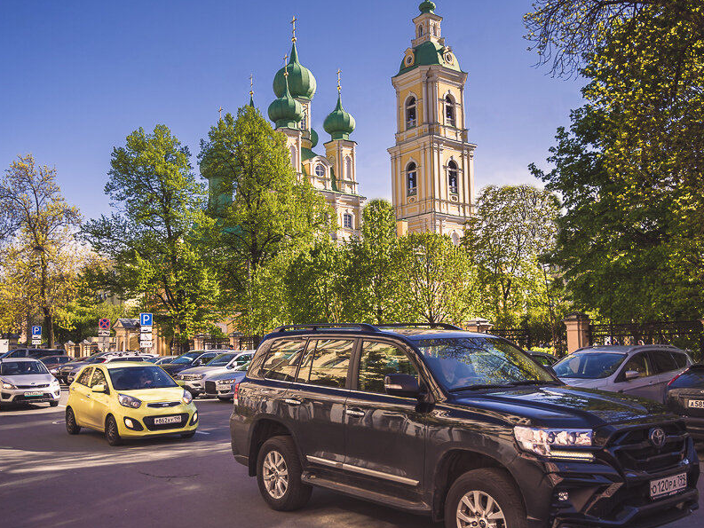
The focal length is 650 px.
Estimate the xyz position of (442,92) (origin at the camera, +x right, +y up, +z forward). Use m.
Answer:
(9.32, 17.69, 67.65)

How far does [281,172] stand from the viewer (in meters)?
36.7

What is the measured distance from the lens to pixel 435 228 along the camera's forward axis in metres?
66.6

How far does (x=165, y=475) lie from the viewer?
358 inches

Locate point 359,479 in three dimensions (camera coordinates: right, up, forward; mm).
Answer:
(64, -2027, 6031)

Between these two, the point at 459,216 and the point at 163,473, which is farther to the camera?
the point at 459,216

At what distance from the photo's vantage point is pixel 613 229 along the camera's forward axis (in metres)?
24.8

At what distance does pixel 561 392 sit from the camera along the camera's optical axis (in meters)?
5.71

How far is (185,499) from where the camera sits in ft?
24.8

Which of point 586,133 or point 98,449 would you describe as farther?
point 586,133

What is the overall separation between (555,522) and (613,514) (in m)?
0.43

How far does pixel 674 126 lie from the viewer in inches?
556

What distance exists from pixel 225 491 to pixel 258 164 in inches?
1172

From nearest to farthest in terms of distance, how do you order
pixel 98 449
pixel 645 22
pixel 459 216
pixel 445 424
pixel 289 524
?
pixel 445 424, pixel 289 524, pixel 98 449, pixel 645 22, pixel 459 216

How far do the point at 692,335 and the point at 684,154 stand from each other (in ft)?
29.6

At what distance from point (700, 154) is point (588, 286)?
12652mm

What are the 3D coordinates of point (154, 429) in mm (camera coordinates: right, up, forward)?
(-3699, -3083, 11953)

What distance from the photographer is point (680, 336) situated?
827 inches

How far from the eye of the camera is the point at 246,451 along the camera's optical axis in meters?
7.43

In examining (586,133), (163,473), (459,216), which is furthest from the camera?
(459,216)

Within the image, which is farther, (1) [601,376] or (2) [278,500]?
(1) [601,376]

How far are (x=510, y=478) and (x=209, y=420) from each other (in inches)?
494

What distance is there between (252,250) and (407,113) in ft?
125
